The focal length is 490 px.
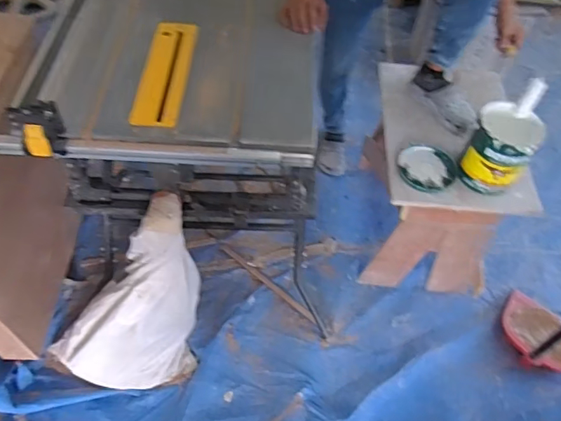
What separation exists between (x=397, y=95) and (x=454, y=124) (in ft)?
0.747

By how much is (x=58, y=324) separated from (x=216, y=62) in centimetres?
104.7

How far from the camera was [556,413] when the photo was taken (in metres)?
1.551

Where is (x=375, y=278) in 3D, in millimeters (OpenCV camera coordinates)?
(338, 239, 1719)

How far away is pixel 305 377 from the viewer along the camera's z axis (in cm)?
157.6

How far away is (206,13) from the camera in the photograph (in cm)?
126.2

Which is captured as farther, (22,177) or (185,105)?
(22,177)

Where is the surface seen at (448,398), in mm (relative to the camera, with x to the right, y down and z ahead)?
(538, 599, 1555)

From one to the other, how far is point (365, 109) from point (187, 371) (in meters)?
1.468

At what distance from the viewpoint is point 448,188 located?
4.544 ft

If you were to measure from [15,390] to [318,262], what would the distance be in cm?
105.4

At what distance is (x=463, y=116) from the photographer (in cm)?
151.4

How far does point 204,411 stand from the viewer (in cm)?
147.9

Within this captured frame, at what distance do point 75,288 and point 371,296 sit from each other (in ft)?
3.448

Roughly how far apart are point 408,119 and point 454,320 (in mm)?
704

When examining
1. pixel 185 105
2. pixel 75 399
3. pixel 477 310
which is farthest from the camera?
pixel 477 310

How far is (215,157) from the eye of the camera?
40.27 inches

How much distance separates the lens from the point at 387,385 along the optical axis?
5.081 feet

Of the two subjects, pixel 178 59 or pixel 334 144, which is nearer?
pixel 178 59

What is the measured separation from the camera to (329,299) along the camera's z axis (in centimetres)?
170.5

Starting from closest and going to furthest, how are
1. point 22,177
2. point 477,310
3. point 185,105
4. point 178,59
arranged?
point 185,105 < point 178,59 < point 22,177 < point 477,310

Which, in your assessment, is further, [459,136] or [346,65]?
[346,65]

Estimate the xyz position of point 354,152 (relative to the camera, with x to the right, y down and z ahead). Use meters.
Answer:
(0.332, -0.262, 2.171)
